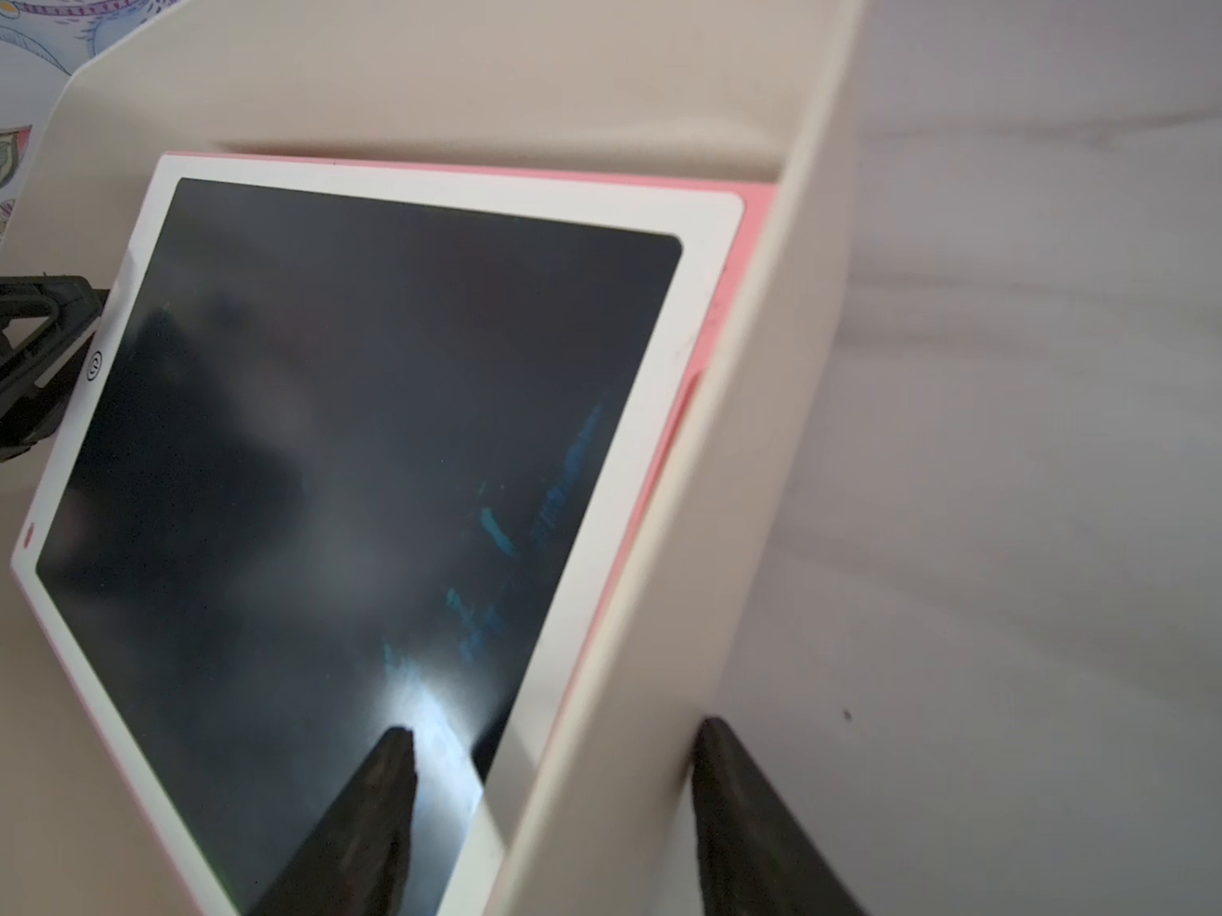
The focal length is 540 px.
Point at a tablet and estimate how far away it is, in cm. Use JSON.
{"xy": [362, 435], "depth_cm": 13.5}
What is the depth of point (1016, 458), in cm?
9.5
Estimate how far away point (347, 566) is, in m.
0.13
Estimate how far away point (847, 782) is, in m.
0.10
